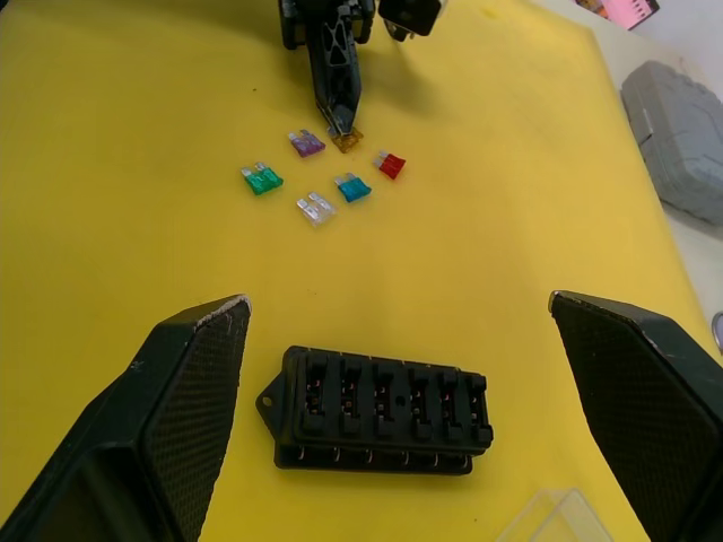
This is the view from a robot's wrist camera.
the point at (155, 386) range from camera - 6.3 cm
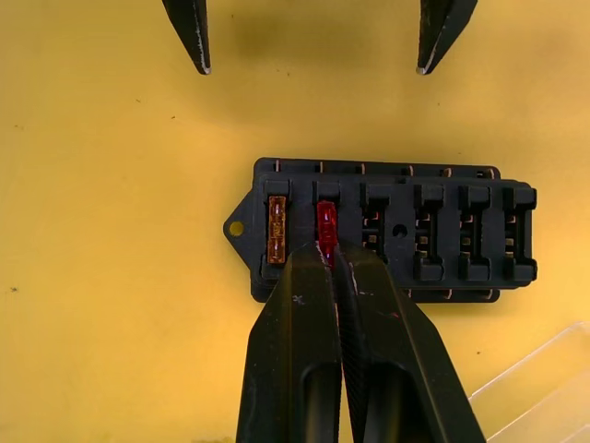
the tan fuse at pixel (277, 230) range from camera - 10.3 cm
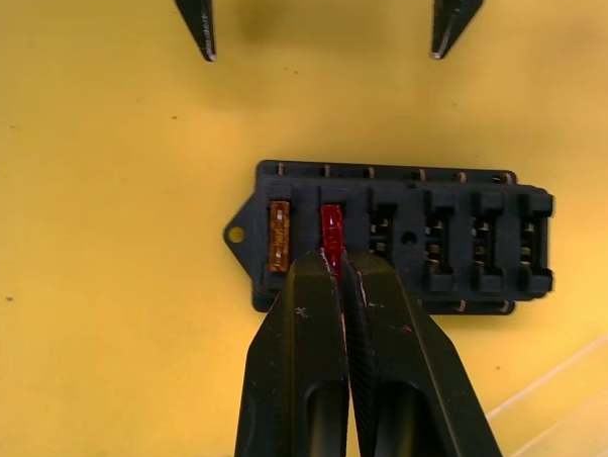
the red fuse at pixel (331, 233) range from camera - 10.6 cm
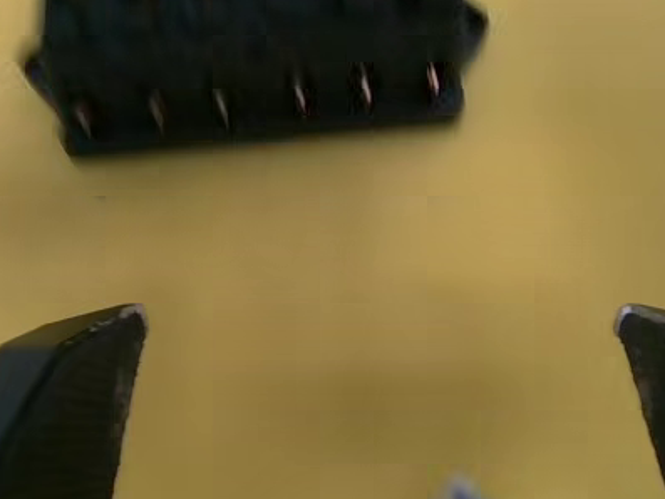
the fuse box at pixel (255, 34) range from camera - 13.1 cm
